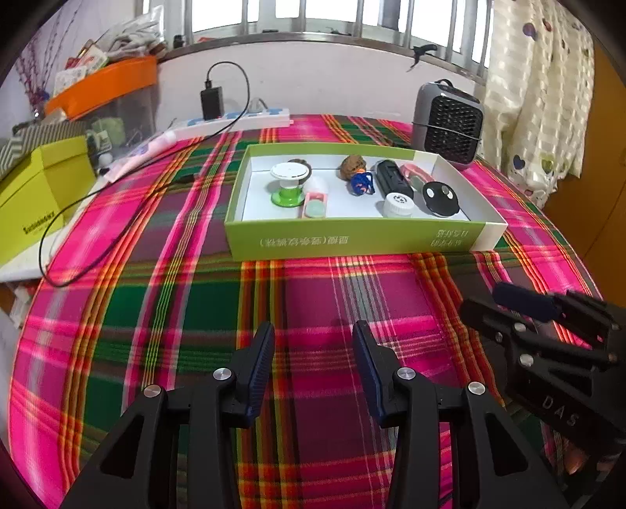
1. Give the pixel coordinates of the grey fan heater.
(450, 121)
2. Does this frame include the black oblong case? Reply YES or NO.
YES
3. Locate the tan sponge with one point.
I don't see any tan sponge in this image.
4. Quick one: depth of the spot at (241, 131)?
approximately 37.8 cm
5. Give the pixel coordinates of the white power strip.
(241, 123)
